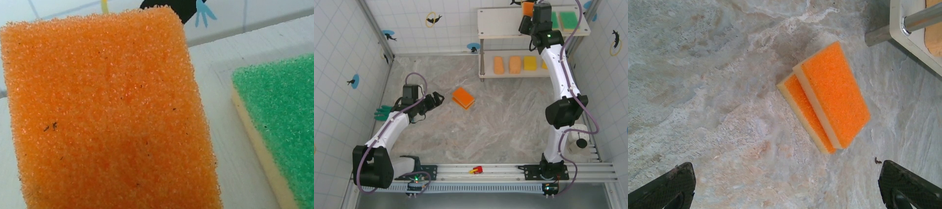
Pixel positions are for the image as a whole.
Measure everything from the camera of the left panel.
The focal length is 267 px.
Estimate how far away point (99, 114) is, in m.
0.090
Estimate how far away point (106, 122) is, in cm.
9.0
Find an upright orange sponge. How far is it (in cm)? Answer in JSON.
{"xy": [119, 156], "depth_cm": 8.7}
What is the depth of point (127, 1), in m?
0.253
